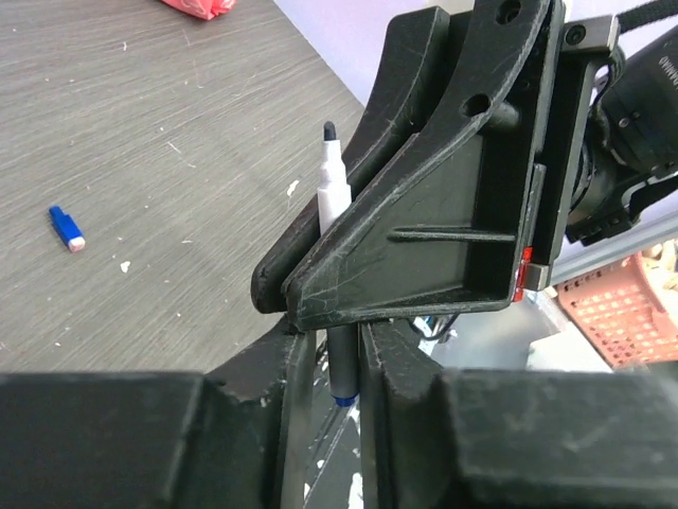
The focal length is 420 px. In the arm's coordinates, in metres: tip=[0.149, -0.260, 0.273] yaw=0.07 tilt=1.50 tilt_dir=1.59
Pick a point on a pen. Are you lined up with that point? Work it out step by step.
Pen: pixel (333, 190)
Going straight down, the gripper lands at: (333, 303)
Error right in the image ≈ -0.030 m
Error up in the image ≈ 0.005 m
Image right, in the arm's axes = (cos(yaw), sin(yaw)) = (cos(0.07), sin(0.07)) = (0.998, 0.070)
Image up, in the arm's axes = (-sin(yaw), cos(yaw)) = (-0.070, 0.998)
Move = error right × image right + error up × image up = -0.030 × (0.998, 0.070) + 0.005 × (-0.070, 0.998) = (-0.030, 0.003) m
Target = tip + move = (0.149, -0.260) + (-0.030, 0.003) = (0.119, -0.257) m
Length of the move = √((-0.030)² + 0.003²) = 0.030 m
Lined up (within 0.02 m)? 0.030 ≥ 0.02, so no
